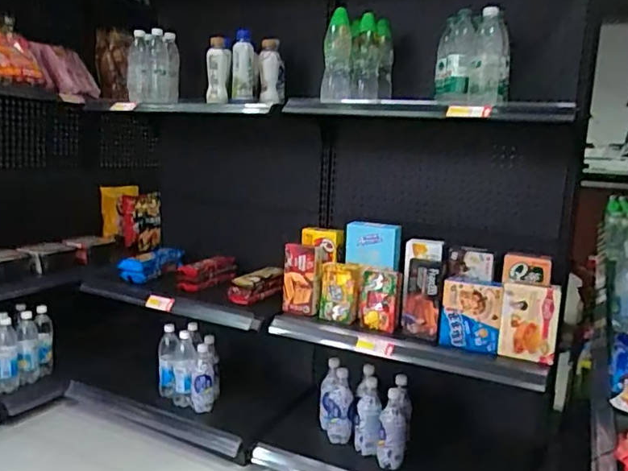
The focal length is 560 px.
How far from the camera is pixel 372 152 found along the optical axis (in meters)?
1.517

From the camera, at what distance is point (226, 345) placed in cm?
164.0

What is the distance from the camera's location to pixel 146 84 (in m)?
1.564

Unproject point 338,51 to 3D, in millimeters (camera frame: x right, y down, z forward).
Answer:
(63, -463, 1392)

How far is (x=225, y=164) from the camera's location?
5.378ft

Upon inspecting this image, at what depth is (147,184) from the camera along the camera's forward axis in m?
1.957

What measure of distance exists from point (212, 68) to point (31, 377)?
1.041 metres

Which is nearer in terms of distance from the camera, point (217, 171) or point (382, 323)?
point (382, 323)

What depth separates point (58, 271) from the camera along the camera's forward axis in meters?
1.739

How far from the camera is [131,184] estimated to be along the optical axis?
6.619 feet

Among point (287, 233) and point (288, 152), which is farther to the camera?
point (287, 233)

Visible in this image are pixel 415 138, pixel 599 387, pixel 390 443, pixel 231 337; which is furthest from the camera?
pixel 231 337

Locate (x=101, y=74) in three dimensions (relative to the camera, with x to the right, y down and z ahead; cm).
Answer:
(-72.5, -55.1, 189.5)

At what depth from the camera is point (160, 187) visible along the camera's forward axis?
1.919 m

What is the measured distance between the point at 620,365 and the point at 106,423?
1.306 meters

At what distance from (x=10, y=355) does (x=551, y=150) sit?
1.584 meters

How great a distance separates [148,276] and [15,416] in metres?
0.530

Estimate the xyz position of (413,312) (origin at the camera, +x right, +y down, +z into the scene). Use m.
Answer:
(0.244, 0.190, 1.374)

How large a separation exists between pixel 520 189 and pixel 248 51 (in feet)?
2.656

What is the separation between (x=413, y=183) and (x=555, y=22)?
53.2 cm

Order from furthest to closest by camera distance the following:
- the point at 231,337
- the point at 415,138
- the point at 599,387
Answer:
the point at 231,337 > the point at 415,138 > the point at 599,387

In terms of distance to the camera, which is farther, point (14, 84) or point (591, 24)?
point (14, 84)

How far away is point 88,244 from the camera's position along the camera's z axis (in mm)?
1871
